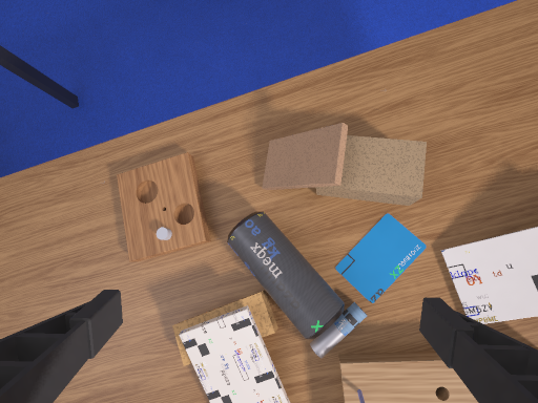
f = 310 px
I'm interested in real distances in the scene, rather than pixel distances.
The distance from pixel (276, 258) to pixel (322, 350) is 10.6 centimetres.
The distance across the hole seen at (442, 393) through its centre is 1.2 centimetres.
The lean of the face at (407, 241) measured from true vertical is 90°.
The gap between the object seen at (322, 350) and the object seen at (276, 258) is 0.5 centimetres.
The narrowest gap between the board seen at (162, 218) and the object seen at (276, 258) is 3.1 centimetres.
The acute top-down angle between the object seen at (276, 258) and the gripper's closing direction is 48°.
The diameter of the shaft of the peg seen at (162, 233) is 1.4 centimetres.
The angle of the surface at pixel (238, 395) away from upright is 72°.
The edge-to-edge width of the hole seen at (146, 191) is 2.9 centimetres.
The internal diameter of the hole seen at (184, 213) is 2.6 centimetres.
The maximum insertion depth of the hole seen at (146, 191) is 1.1 centimetres.
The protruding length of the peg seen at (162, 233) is 1.0 centimetres.
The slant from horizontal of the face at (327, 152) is 38°.
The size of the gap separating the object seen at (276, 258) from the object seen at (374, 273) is 2.4 centimetres.
